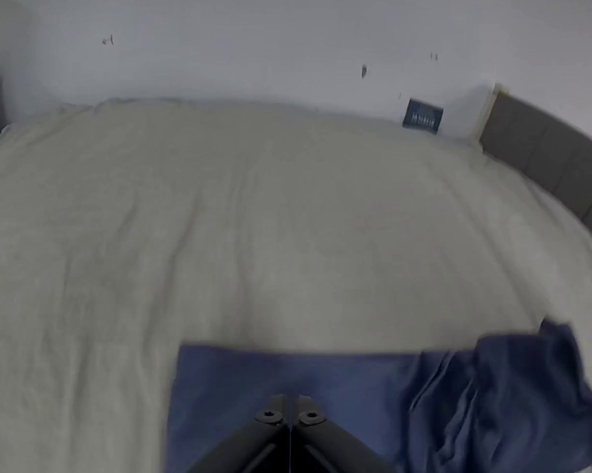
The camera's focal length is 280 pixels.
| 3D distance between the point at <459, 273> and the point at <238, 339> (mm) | 284 |
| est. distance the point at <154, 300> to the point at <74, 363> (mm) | 89 |
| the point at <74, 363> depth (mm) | 154 |
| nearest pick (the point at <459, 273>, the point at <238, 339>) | point at <238, 339> |
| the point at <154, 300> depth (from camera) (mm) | 217 |
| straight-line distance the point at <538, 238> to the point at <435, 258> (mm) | 358 |
